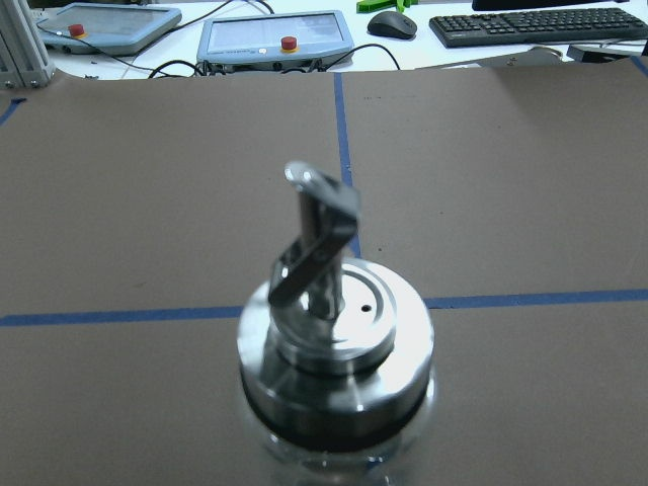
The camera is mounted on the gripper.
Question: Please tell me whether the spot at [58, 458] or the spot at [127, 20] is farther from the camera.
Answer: the spot at [127, 20]

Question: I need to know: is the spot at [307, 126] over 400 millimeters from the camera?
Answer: yes

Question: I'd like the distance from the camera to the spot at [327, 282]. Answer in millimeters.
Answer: 170 millimeters

